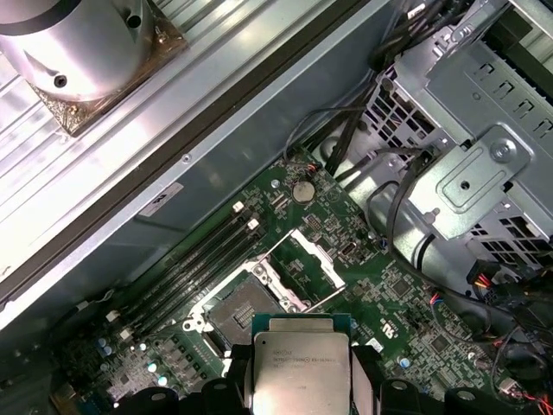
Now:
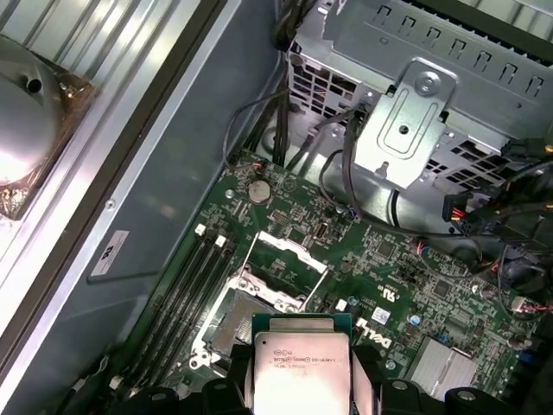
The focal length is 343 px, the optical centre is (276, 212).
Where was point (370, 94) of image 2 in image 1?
[444, 141]
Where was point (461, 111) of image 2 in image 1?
[526, 187]
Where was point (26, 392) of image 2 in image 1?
[45, 294]
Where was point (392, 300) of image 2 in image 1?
[390, 337]
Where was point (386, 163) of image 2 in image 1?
[437, 210]
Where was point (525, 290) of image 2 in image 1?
[519, 374]
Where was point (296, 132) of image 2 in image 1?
[356, 149]
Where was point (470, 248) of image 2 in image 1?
[479, 316]
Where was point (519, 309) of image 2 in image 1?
[507, 390]
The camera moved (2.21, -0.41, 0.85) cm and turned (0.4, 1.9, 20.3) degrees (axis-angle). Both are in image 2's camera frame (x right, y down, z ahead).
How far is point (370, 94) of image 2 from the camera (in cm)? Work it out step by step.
Same point in image 1: (444, 141)
Lens distortion: small
Corrected for the turn = (444, 141) rotated by (-0.4, -1.9, -20.3) degrees = (396, 93)
Shift in x = 396 − 370 = 26 px
Pixels from centre = 396 − 276 = 120 px
Depth = (focal length × move right − pixels from centre × move ahead) / shift = (343 × 2.21 − 120 × 0.85) / 26 = (758.03 − 102) / 26 = 656.03 / 26 = 25.2 cm
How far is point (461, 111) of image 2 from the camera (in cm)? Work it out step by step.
Same point in image 1: (526, 187)
Lens distortion: small
Corrected for the turn = (526, 187) rotated by (-0.4, -1.9, -20.3) degrees = (486, 109)
Shift in x = 486 − 461 = 25 px
Pixels from centre = 486 − 276 = 210 px
Depth = (focal length × move right − pixels from centre × move ahead) / shift = (343 × 2.21 − 210 × 0.85) / 25 = (758.03 − 178.5) / 25 = 579.53 / 25 = 23.2 cm
